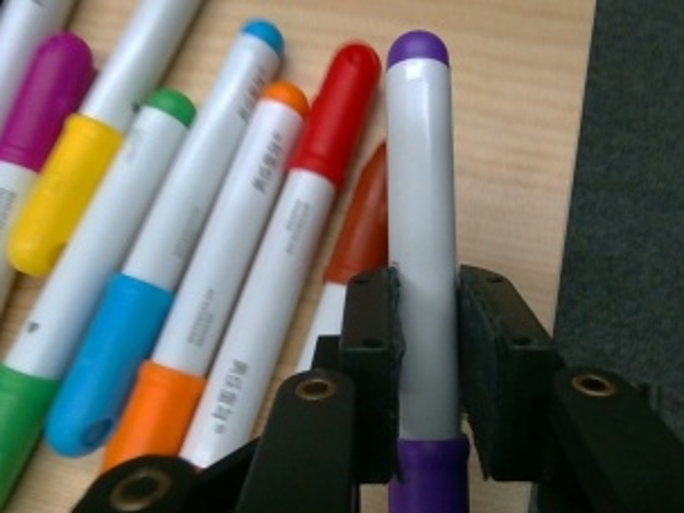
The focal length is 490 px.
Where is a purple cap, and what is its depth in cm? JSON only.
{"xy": [53, 89], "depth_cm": 14.8}
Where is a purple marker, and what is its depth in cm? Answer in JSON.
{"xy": [427, 491], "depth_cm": 9.1}
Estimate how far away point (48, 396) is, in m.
0.129
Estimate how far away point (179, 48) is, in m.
0.166
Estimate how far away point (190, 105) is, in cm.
15.0
